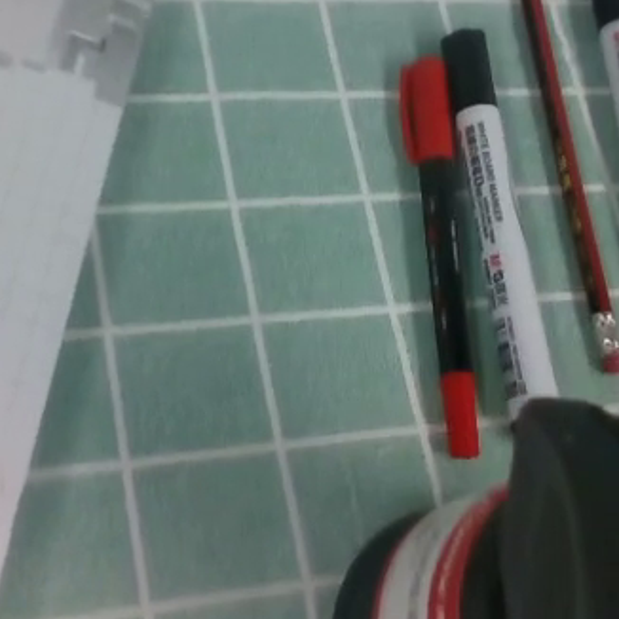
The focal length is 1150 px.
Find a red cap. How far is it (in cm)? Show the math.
Position in the image: (426, 112)
Edges: (399, 113), (448, 107)
Apparent span = √((448 - 399)² + (113 - 107)²) = 49 px
Real span ≈ 1.7 cm
Distance = focal length × real span / apparent span = 1150 × 1.7 / 49 = 39.9 cm
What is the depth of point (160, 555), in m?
0.328
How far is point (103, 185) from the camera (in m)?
0.373
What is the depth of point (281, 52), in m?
0.414
